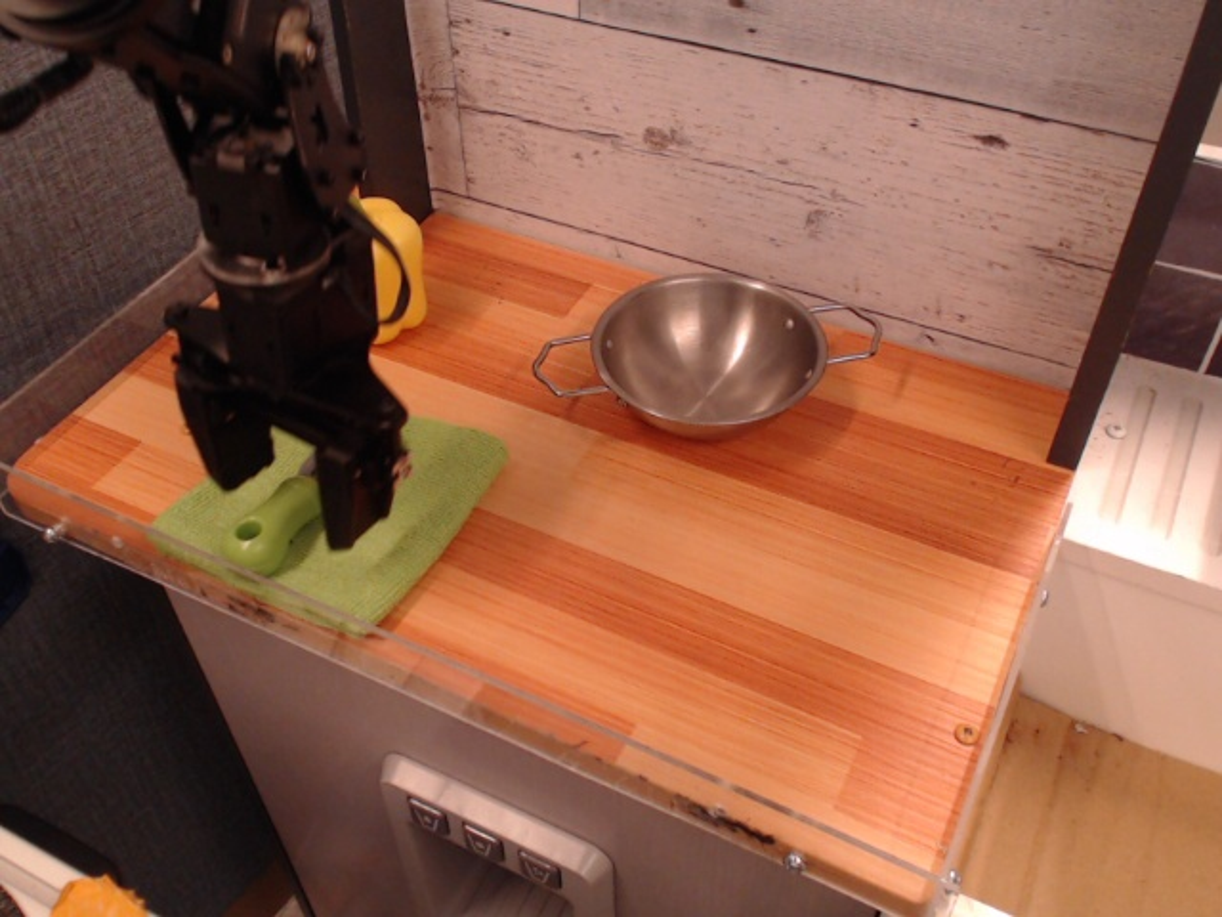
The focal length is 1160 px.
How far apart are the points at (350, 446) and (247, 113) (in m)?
0.11
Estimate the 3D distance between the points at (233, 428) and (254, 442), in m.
0.01
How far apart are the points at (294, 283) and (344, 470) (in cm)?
6.4
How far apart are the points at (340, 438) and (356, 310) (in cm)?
4.4
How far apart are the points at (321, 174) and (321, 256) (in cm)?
2.7
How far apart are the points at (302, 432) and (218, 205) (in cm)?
8.7
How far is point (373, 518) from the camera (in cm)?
42.1
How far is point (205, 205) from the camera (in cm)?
34.2
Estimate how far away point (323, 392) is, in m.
0.38
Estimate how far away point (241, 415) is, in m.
0.43
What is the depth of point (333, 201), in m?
0.35
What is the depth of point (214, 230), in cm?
34.8
